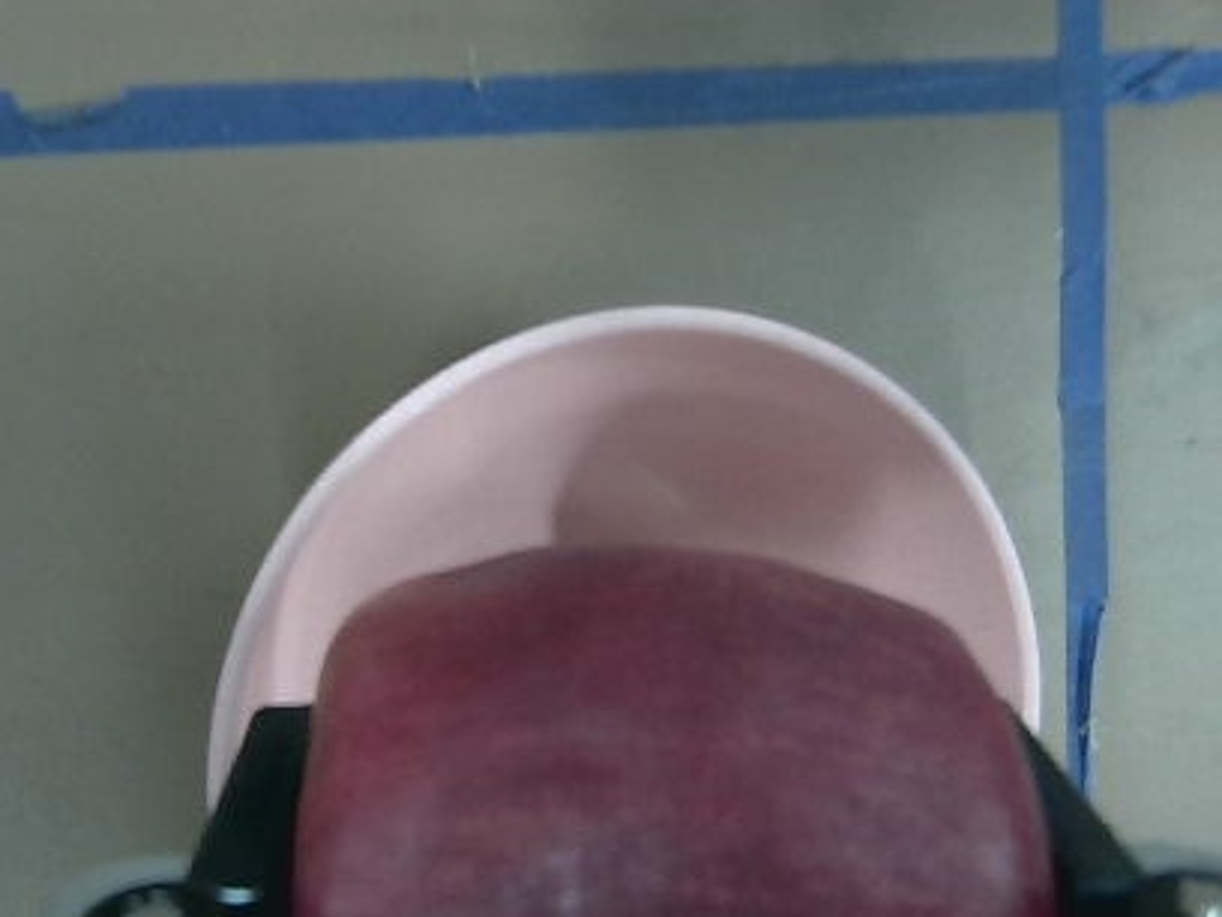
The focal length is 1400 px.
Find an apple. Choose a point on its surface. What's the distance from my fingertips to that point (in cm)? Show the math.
Where the fingertips would meet: at (628, 779), depth ~ 15.9 cm
Apple: at (672, 849), depth ~ 11.3 cm
Forward = object depth - fingertip depth = 11.3 - 15.9 = -4.6 cm
Right of the fingertips ~ 0.0 cm
Down from the fingertips ~ -0.6 cm
Total distance = sqrt(forward**2 + right**2 + down**2) = sqrt((-4.6)**2 + 0.0**2 + (-0.6)**2) = 4.6 cm
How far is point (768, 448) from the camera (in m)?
0.222
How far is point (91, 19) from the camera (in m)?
0.213
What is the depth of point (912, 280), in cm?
25.7
